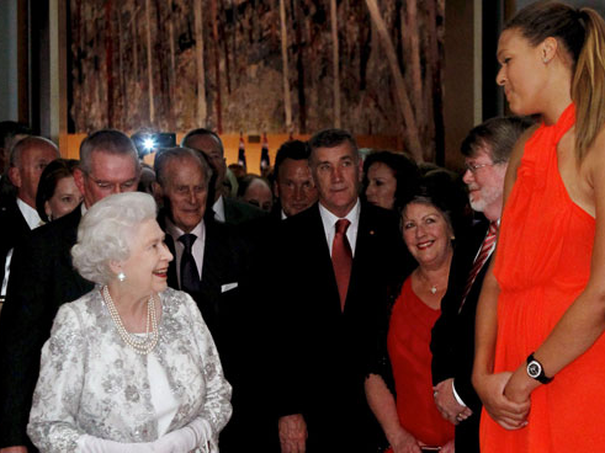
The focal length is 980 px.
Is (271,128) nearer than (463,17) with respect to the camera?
No

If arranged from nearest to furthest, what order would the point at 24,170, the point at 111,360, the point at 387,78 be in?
the point at 111,360
the point at 24,170
the point at 387,78

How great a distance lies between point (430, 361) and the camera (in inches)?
131

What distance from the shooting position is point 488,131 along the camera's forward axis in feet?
9.76

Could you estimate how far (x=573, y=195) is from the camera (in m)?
2.19

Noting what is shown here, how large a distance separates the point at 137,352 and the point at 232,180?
474cm

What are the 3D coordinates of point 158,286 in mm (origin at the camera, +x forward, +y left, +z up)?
(2813, 414, -172)

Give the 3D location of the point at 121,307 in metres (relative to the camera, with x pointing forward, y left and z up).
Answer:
(2.83, 0.52, -0.23)

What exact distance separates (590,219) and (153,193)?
2.75 meters

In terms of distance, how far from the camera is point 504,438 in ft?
7.89

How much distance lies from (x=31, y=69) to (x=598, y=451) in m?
5.64

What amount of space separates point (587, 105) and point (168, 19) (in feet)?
26.7

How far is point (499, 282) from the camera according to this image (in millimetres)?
2340

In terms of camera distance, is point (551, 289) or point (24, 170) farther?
point (24, 170)

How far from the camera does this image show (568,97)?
7.39 ft

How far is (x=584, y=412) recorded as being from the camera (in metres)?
2.22

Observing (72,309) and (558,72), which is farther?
(72,309)

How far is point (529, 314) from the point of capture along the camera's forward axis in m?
2.29

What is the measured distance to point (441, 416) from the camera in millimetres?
3305

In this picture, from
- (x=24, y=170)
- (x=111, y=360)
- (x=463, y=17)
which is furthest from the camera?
(x=463, y=17)

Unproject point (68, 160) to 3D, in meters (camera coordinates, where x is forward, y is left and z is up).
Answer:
(4.73, 1.13, 0.32)

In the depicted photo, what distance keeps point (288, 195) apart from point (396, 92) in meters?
4.11

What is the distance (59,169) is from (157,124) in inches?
207
